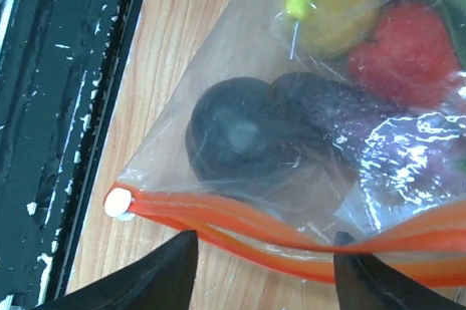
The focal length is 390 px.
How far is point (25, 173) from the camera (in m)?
0.245
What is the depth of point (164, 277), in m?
0.106
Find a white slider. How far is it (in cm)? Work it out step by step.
Location: (119, 202)
Edges: (119, 188), (119, 219)
Size in pixels = 219 - 188 = 31 px
True size ≈ 1.6 cm
Distance = focal length · true size / size in pixels = 390 · 1.6 / 31 = 20.1 cm
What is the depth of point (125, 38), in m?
0.251
